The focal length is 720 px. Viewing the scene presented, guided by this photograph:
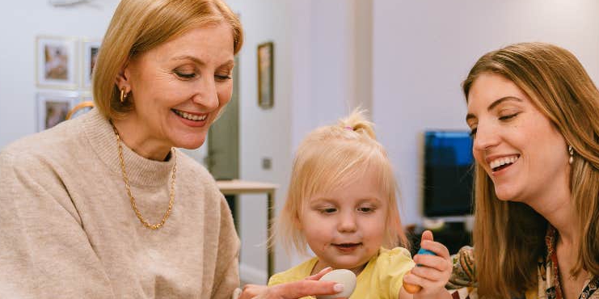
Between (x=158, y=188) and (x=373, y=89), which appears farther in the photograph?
(x=373, y=89)

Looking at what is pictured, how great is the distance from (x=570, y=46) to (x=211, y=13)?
20.7 feet

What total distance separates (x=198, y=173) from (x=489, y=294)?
2.48ft

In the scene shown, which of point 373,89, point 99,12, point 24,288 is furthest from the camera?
point 99,12

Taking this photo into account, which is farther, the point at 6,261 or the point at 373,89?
the point at 373,89

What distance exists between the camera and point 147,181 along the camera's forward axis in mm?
1623

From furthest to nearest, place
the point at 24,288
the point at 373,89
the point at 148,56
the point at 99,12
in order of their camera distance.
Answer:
the point at 99,12
the point at 373,89
the point at 148,56
the point at 24,288

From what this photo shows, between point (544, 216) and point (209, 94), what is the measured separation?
771 millimetres

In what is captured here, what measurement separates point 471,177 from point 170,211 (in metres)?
5.05

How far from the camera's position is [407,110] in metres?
6.41

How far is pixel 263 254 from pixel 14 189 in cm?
534

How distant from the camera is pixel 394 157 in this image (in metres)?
6.43

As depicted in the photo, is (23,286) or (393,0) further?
(393,0)

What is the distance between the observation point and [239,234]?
7491mm

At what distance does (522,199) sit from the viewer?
143cm

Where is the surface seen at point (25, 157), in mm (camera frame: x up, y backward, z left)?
(-15, -1466, 534)

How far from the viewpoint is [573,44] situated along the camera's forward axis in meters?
7.15

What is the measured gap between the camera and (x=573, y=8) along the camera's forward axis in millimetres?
7116

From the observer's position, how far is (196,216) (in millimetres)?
1710

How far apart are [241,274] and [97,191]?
575 cm

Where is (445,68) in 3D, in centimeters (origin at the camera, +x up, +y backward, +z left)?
(75, -655, -135)

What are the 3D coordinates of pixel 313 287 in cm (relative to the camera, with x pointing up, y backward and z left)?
(-22, -117, -2)

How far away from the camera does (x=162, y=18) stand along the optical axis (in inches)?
60.5
